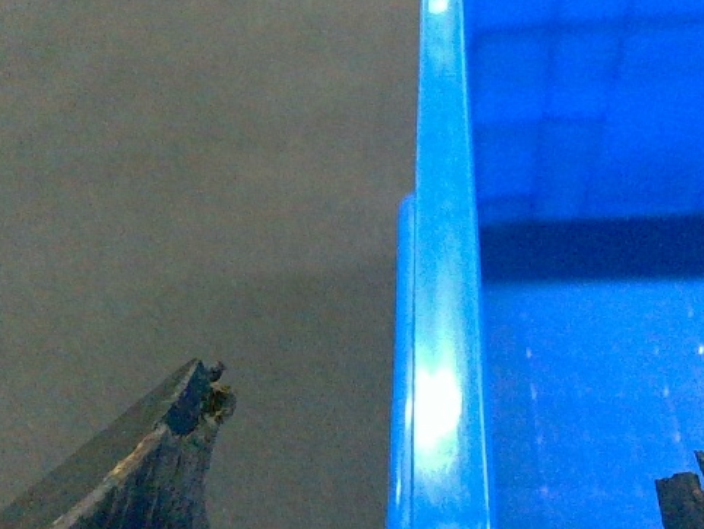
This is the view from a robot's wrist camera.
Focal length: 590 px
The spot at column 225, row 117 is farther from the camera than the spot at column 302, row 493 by 20.1 cm.
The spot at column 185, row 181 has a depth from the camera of 44.4 cm.
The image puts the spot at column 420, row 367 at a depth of 12.9 cm.
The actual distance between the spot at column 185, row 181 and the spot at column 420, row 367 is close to 35.3 cm.
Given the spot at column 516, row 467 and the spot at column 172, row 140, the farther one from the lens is the spot at column 172, row 140.
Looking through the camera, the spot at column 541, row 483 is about 26.5 cm away.
